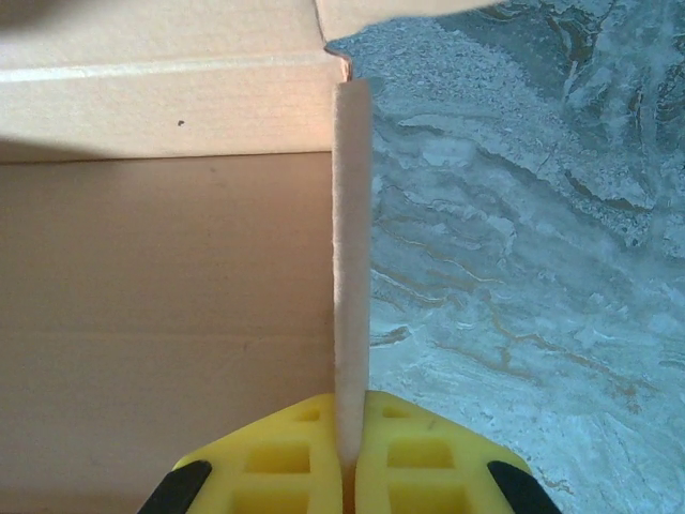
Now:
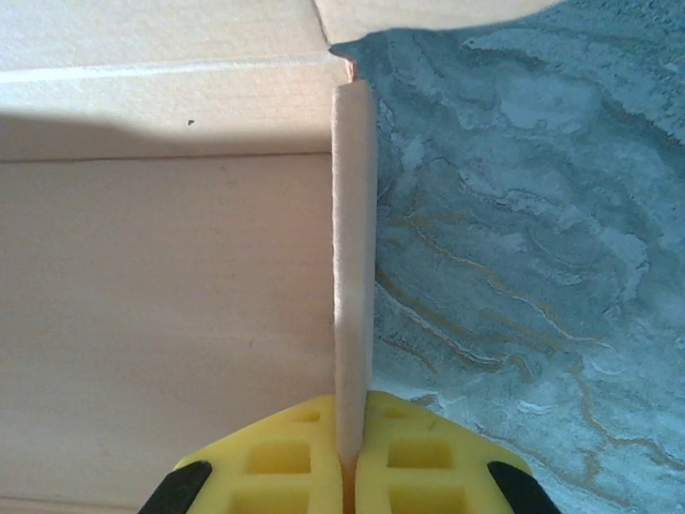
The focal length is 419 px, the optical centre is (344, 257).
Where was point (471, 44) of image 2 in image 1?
[402, 123]
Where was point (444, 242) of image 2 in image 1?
[400, 233]
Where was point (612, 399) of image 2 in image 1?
[510, 314]
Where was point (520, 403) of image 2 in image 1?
[458, 323]
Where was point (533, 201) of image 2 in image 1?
[448, 205]
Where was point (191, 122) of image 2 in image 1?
moved
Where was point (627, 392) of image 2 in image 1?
[517, 308]
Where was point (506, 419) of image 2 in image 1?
[451, 335]
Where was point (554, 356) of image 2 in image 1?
[473, 292]
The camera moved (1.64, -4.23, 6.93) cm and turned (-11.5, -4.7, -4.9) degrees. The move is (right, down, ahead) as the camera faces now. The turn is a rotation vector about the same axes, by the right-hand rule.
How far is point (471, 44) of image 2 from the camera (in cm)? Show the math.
Match in image 1: (402, 123)
Lens distortion: small
Without the rotation = (402, 123) rotated by (11.5, 4.7, 4.9) degrees = (461, 27)
Parallax in y = 27 - 44 = -17 px
Pixels from centre = 27 - 257 = -230 px
Depth = (focal length * move down - pixels from centre * move ahead) / parallax = (419 * (-4.23) - (-230) * 6.93) / (-17) = (-1772.37 - (-1593.9)) / (-17) = -178.47 / (-17) = 10.5 cm
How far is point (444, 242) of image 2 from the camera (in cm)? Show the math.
Match in image 1: (400, 233)
Lens distortion: small
Without the rotation = (400, 233) rotated by (11.5, 4.7, 4.9) degrees = (444, 152)
Parallax in y = 152 - 242 = -90 px
Pixels from centre = 152 - 257 = -105 px
Depth = (focal length * move down - pixels from centre * move ahead) / parallax = (419 * (-4.23) - (-105) * 6.93) / (-90) = (-1772.37 - (-727.65)) / (-90) = -1044.72 / (-90) = 11.6 cm
